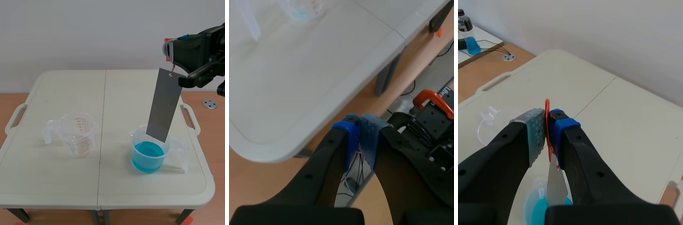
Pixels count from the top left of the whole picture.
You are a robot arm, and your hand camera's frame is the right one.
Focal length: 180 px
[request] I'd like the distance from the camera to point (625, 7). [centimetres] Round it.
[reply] 56 cm.
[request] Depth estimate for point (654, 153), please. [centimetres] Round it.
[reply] 43 cm.
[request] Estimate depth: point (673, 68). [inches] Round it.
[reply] 23 in.
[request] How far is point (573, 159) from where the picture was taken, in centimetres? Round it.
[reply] 8 cm.
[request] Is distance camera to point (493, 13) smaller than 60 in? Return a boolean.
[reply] True
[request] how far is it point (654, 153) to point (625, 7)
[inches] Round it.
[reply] 17 in.
